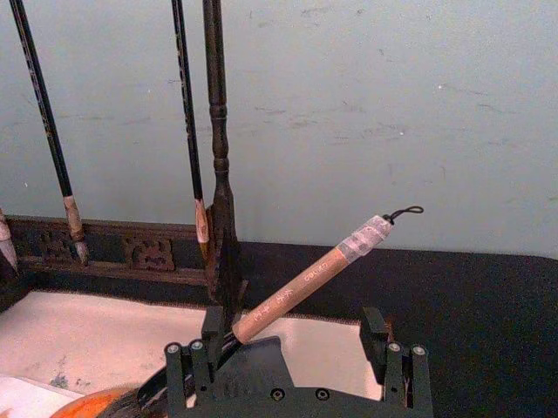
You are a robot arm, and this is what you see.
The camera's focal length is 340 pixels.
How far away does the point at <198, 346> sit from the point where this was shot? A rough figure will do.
0.14 m

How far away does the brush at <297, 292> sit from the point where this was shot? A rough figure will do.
0.21 m

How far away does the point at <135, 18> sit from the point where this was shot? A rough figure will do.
0.41 m

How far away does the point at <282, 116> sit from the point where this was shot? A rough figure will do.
0.43 m

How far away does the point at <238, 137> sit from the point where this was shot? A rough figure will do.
0.45 m

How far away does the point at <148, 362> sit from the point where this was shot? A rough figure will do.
0.30 m

